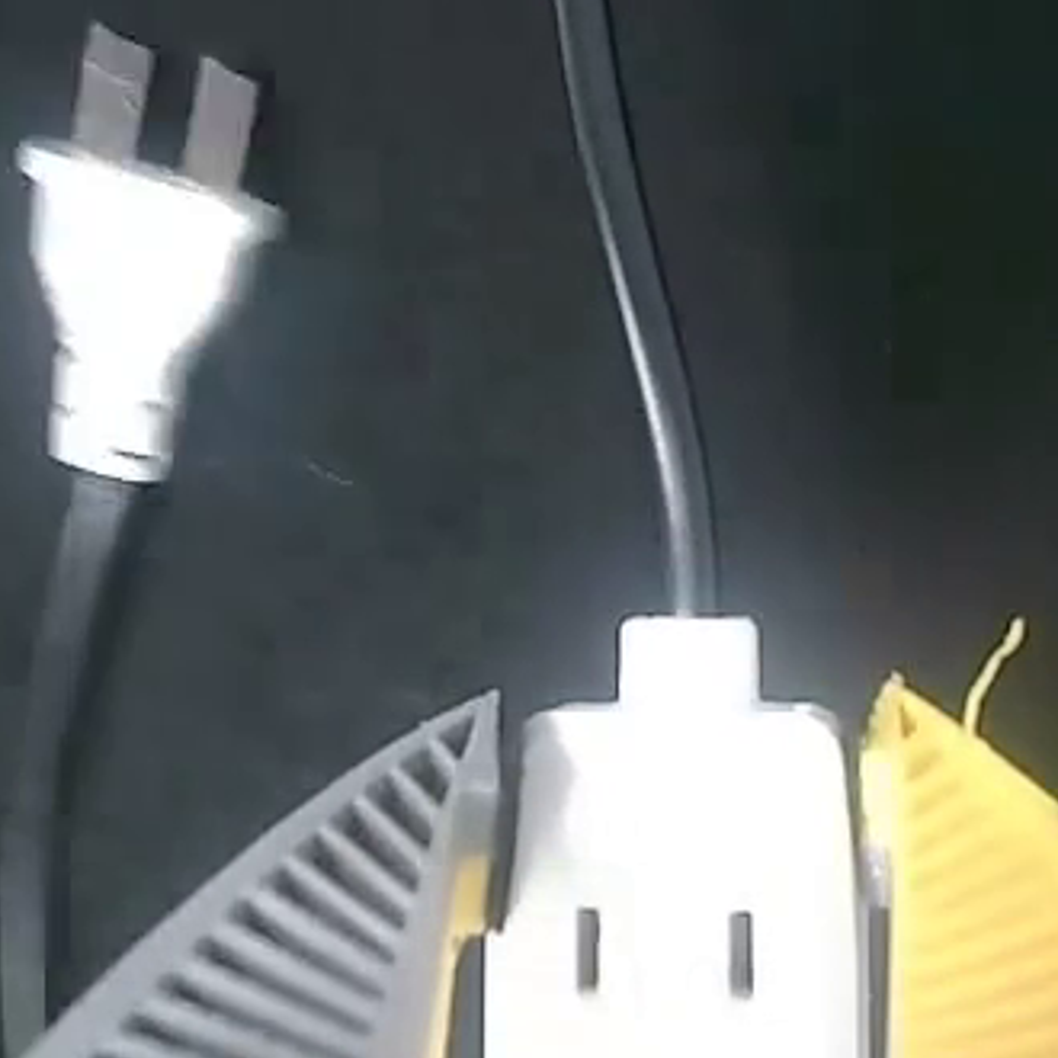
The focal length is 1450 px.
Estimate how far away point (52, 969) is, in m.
0.22
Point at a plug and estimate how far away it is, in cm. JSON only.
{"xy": [142, 251], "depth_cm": 17.9}
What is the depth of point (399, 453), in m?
0.19
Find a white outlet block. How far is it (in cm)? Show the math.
Pixel: (678, 973)
Edges: (485, 973), (860, 973)
Size in the image = 860 - 485 = 375 px
True size ≈ 3.1 cm
Depth = focal length · true size / size in the image = 1450 · 3.1 / 375 = 12.0 cm
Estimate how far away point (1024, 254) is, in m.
0.18
